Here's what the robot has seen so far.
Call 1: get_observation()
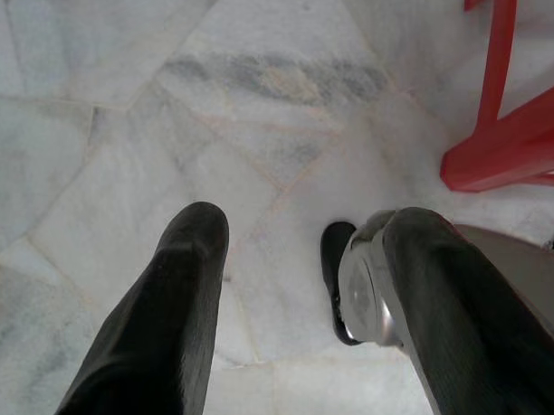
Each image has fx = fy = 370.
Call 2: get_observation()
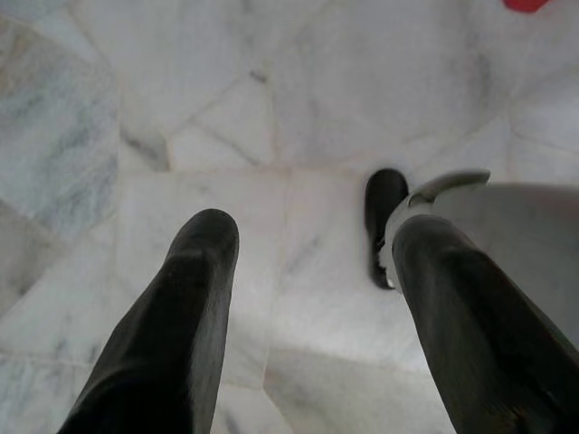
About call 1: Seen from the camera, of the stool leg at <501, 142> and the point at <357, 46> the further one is the point at <357, 46>.
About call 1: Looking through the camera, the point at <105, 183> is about 68 cm away.
